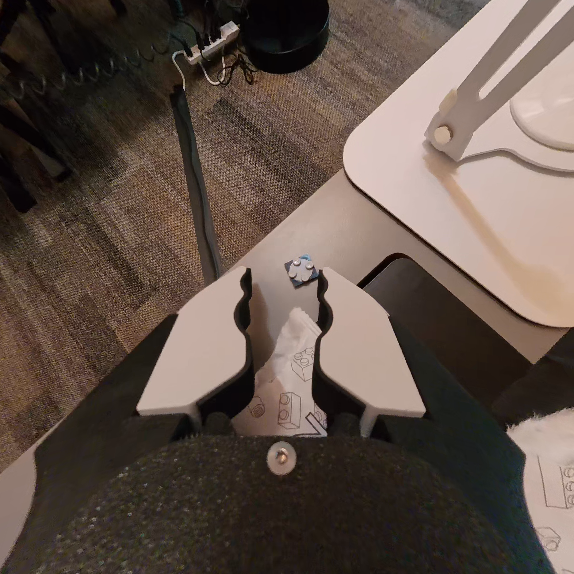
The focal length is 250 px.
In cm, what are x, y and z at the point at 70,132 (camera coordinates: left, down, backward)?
(100.1, -71.8, -114.3)

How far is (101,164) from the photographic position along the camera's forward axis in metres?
1.087

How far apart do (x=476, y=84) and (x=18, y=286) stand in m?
1.502

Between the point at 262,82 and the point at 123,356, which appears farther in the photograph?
the point at 262,82

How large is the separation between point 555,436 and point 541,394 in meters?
0.024

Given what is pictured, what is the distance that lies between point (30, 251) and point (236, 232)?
89.8cm

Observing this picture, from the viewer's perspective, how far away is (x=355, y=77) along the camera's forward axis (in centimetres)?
102.6

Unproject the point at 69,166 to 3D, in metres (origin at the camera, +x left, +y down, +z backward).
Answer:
(0.976, -0.544, -1.107)

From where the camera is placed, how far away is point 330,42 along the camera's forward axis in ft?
3.522

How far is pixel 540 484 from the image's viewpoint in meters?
0.102

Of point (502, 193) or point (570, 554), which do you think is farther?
point (502, 193)

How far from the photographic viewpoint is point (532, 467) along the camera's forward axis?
0.336ft

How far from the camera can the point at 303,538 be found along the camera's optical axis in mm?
39

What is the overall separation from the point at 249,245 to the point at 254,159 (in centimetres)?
36.9

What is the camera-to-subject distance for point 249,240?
939mm

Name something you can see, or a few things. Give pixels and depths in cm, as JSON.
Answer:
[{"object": "stand", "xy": [469, 216], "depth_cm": 14.3}, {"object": "grey table", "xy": [310, 223], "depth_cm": 15.9}]

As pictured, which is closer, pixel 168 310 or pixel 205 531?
pixel 205 531

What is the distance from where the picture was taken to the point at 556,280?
0.131m
